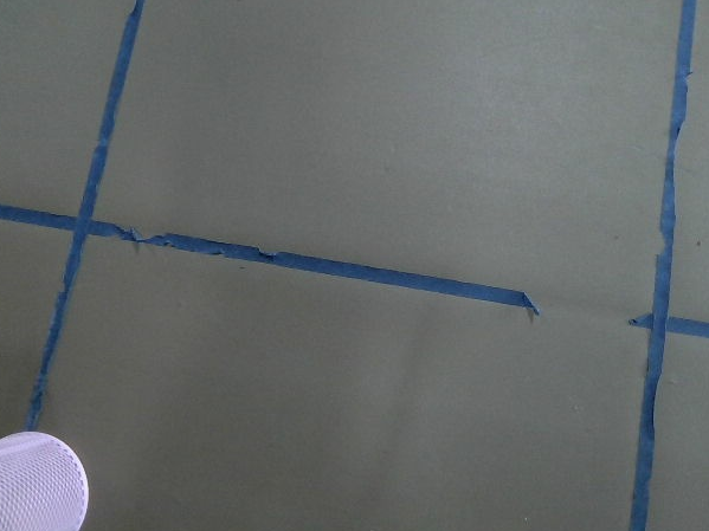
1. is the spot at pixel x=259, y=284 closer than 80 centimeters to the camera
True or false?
True.
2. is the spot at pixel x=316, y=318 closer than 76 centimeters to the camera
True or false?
True.
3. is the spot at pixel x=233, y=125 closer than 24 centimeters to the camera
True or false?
False.
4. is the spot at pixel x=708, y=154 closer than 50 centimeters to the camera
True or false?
True.
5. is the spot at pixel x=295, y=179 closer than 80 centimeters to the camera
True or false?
True.
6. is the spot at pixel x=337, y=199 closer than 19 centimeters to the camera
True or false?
False.
